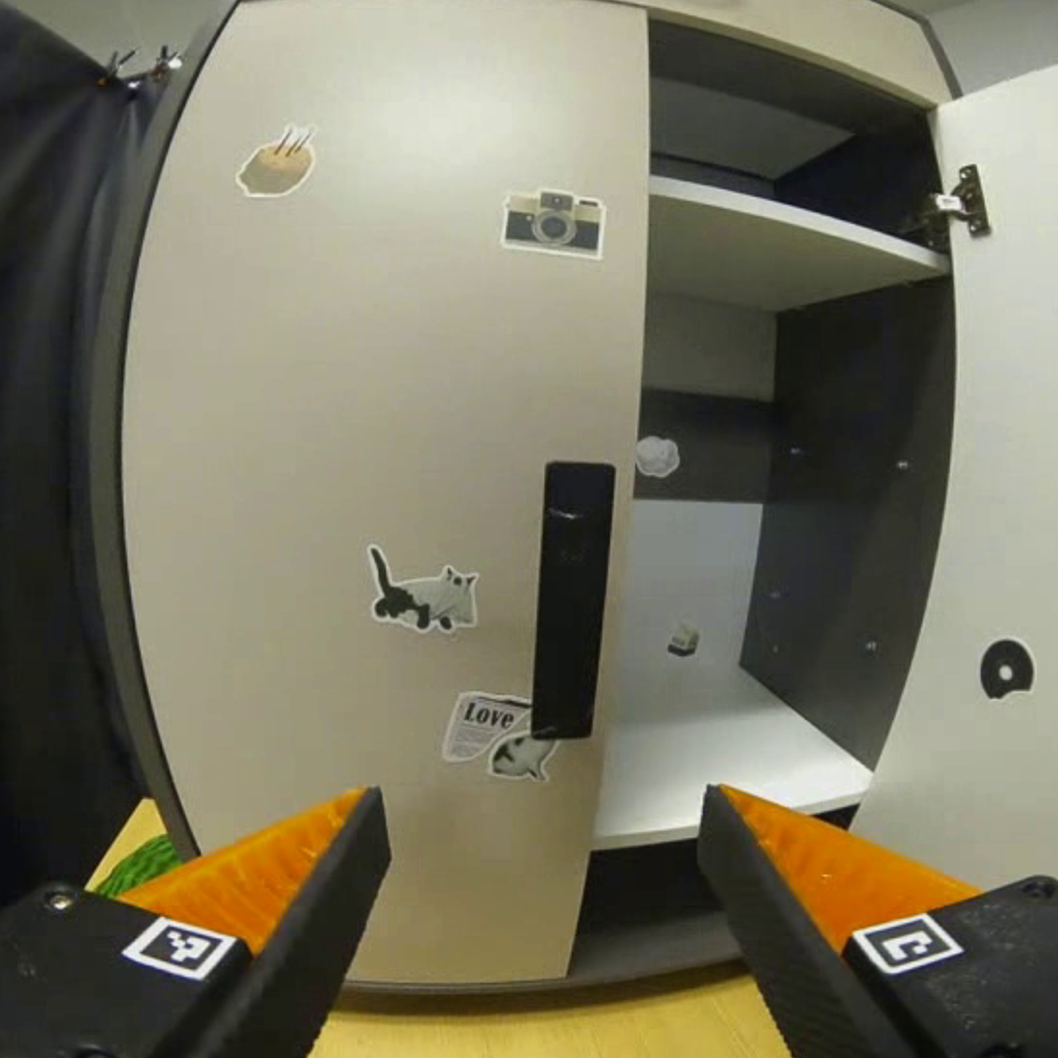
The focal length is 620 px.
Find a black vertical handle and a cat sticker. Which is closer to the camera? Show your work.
Black vertical handle: pixel (582, 483), depth ≈ 24.8 cm
Cat sticker: pixel (427, 603), depth ≈ 28.7 cm
Comparison: 24.8 < 28.7
Closer: black vertical handle
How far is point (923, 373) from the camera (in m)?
0.36
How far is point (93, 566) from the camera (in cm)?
67.7
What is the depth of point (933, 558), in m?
0.36
